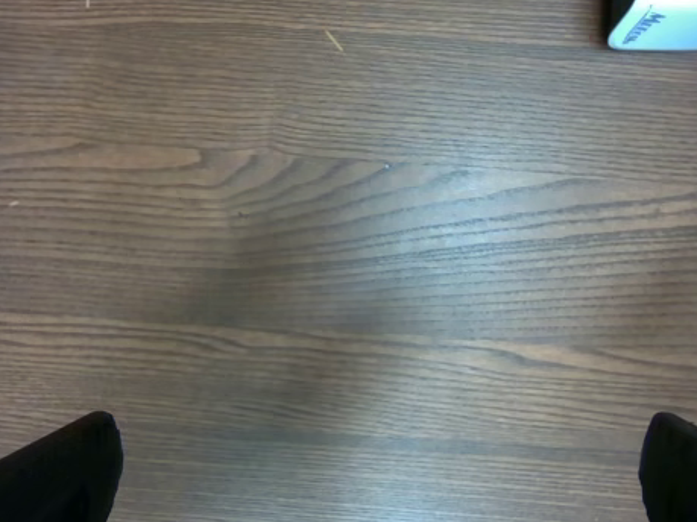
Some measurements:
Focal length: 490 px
[request] the camera and pixel <383, 425> more than 0.6 m apart?
A) Yes
B) No
[reply] B)
[request] the camera and pixel <620, 173> more than 0.6 m apart?
A) No
B) Yes
[reply] A)
[request] the camera and pixel <656, 363> more than 0.17 m apart?
A) Yes
B) No
[reply] A)
[request] the camera and pixel <37, 138> more than 0.8 m apart?
A) Yes
B) No
[reply] B)
